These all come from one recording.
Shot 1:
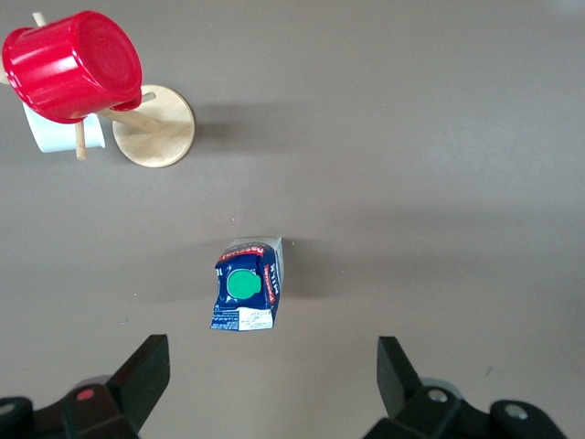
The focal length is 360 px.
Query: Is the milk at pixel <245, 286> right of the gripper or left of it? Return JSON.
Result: {"result": "left"}
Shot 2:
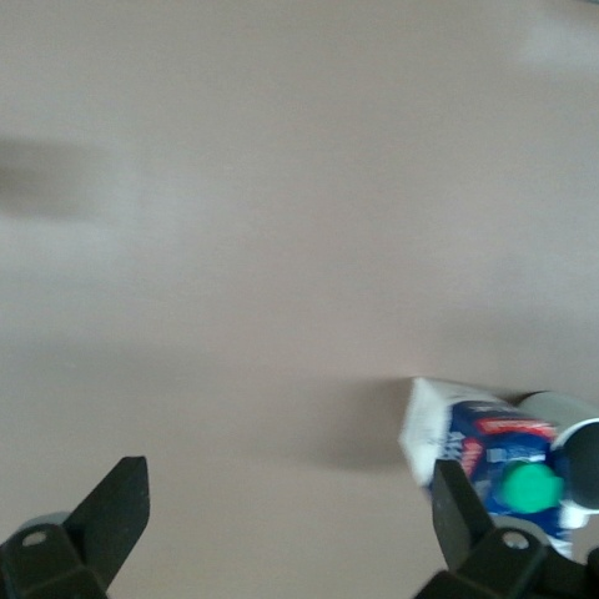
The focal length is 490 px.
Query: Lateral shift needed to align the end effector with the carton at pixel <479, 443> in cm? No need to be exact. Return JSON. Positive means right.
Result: {"right_cm": 12}
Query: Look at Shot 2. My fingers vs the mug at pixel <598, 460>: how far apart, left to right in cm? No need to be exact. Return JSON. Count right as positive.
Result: {"right_cm": 27}
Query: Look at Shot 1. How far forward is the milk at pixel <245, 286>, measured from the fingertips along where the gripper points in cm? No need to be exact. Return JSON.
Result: {"result_cm": 22}
